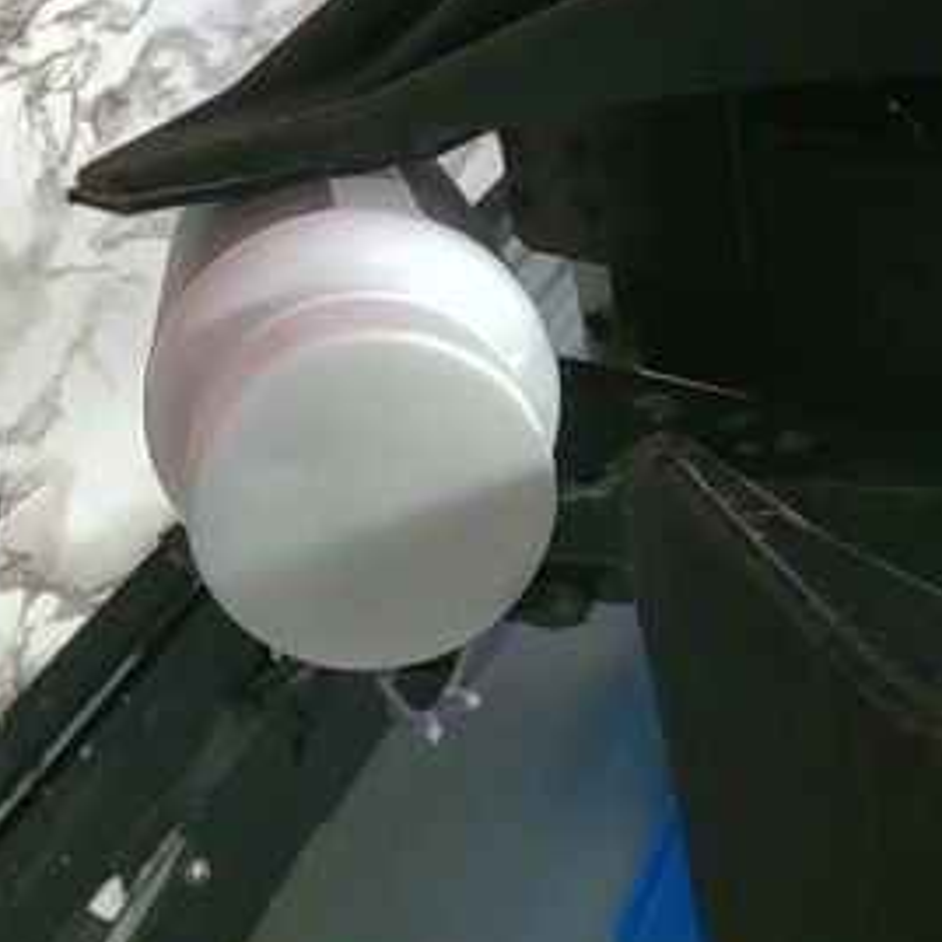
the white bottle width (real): 48 mm
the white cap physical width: 38 mm
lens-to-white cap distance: 142 mm
